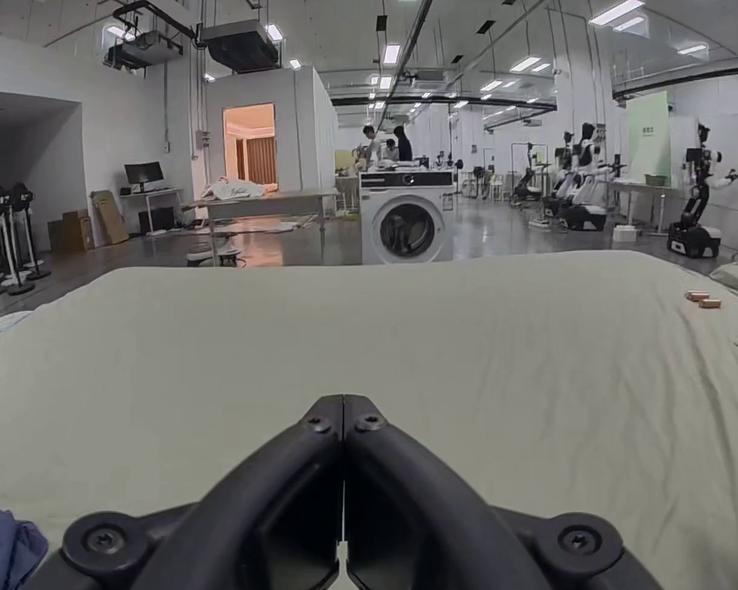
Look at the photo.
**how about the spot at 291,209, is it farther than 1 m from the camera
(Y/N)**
Y

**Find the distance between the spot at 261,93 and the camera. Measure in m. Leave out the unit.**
5.94

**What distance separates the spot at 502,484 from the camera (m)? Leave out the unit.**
0.31

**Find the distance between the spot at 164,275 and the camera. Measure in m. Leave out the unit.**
0.97

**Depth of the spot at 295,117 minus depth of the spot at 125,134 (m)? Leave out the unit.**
1.60

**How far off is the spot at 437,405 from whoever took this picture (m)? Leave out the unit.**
0.44

